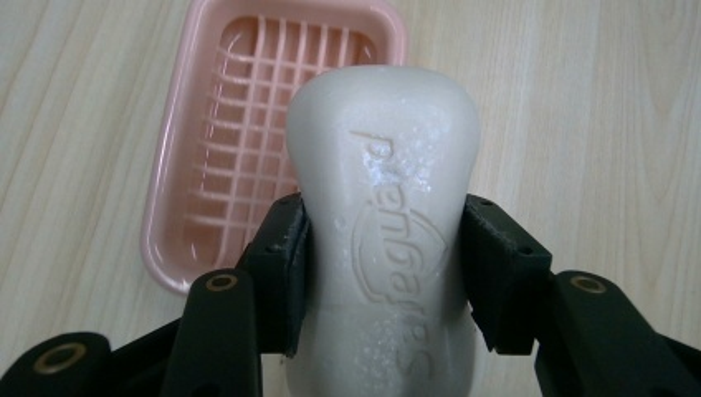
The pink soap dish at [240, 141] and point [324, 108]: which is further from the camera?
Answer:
The pink soap dish at [240, 141] is more distant.
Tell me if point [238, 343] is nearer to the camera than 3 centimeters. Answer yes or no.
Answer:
No.
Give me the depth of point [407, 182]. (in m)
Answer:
I'd estimate 0.076 meters.
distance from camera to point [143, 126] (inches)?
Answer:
Close to 6.3 inches.
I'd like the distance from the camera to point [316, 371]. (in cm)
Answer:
It's roughly 7.5 centimeters from the lens.
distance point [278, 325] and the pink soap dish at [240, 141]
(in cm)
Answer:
My estimate is 9.6 centimeters.
